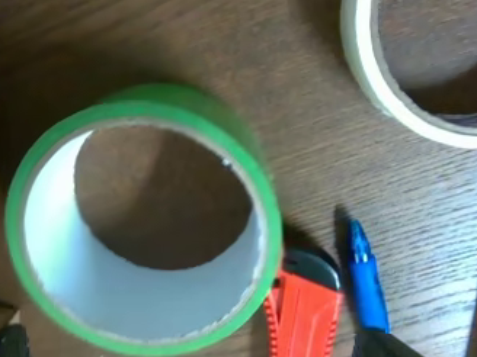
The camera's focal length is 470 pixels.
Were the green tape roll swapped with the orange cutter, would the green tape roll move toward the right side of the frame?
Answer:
yes
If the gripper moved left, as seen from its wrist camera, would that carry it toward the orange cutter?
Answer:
no
